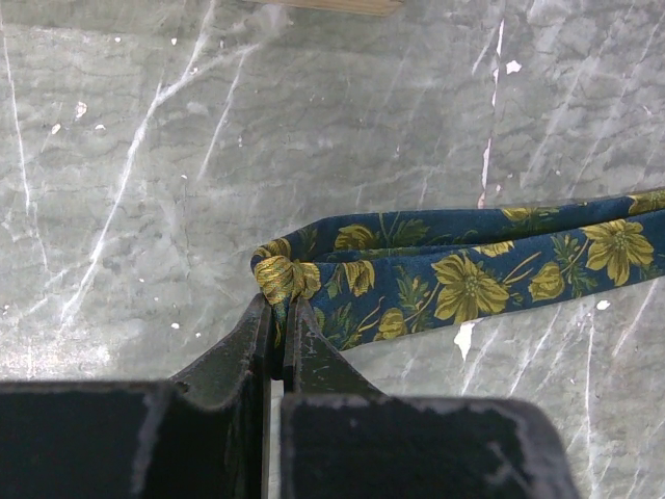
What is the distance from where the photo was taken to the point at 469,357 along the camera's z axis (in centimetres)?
24.5

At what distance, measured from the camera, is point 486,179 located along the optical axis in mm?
235

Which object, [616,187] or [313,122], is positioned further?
[616,187]

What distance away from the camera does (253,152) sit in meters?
0.203

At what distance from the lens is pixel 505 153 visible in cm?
23.6

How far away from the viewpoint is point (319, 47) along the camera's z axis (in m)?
0.205

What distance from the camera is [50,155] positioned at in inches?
7.11

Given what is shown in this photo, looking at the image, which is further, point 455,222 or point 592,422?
point 592,422

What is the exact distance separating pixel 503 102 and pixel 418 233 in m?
0.081

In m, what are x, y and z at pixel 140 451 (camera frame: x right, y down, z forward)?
(-0.014, 0.014, 0.031)

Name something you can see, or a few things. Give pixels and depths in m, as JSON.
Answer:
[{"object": "smooth marble-look tabletop", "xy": [124, 156], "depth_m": 0.188}]

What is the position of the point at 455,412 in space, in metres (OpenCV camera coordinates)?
(0.009, 0.012, 0.034)

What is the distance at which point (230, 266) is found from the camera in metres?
0.206

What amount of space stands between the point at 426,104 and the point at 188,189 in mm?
121

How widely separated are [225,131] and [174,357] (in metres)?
0.106

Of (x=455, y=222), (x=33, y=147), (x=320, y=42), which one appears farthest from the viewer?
(x=455, y=222)

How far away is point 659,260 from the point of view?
0.253m

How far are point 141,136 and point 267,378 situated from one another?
5.86 inches
